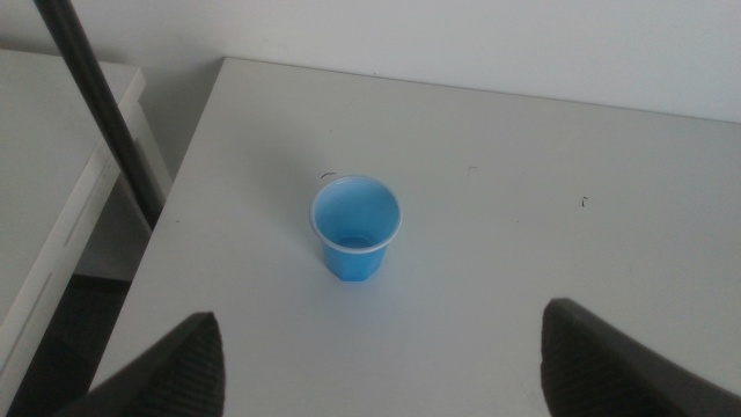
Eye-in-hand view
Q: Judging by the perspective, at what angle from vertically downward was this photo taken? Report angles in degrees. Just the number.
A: 35
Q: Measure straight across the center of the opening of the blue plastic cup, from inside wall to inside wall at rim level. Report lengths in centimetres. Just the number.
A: 6.2
